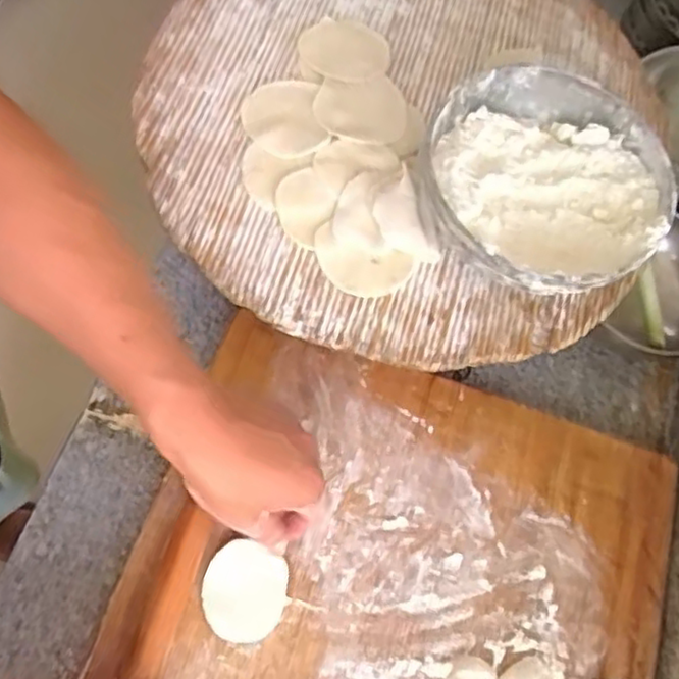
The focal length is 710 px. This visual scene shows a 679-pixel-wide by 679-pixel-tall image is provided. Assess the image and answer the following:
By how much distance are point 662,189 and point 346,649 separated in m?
0.39

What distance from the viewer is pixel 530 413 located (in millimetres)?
592

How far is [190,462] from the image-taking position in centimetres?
41.5

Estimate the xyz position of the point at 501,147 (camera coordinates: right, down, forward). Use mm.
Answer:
(117, -139, 507)

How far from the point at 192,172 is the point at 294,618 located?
1.093ft

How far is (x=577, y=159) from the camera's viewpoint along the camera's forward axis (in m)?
0.50

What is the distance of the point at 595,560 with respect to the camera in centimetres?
55.8

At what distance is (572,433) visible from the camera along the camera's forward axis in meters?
0.59

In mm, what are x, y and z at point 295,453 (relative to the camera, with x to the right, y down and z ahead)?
(-28, 72, 453)

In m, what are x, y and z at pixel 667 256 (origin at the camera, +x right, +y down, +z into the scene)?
(0.295, -0.075, 0.636)

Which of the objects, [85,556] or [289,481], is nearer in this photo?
[289,481]

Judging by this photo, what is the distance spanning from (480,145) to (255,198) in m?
0.17

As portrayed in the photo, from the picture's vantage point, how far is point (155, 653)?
1.551 ft

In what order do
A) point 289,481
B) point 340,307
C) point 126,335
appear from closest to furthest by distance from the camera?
point 126,335, point 289,481, point 340,307

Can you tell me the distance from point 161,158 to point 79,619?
1.122 feet

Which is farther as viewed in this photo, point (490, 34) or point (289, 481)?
point (490, 34)

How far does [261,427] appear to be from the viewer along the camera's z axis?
0.44 meters

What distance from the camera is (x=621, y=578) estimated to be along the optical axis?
1.818 ft

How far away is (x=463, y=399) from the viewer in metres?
0.59

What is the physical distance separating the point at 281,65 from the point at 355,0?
0.323 feet

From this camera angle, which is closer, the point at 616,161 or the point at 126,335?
the point at 126,335

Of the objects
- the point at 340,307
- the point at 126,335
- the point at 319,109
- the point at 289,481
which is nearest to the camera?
the point at 126,335

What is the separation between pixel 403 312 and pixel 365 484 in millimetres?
145
